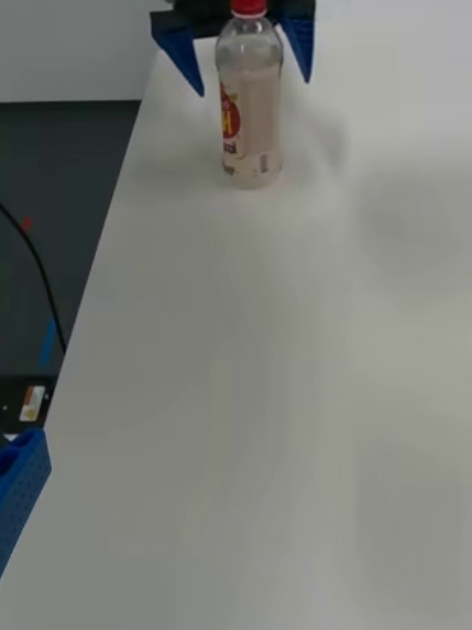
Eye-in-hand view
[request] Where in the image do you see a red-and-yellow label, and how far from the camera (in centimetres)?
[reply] <231, 119>, 53.1 centimetres
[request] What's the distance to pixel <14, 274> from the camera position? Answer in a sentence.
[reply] Pixel <14, 274> sits 156.9 centimetres from the camera.
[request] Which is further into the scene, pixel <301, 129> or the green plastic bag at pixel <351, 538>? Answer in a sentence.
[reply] I can't see the green plastic bag here.
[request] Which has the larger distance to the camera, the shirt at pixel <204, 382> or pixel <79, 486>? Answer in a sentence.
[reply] I don't see any shirt in this image.
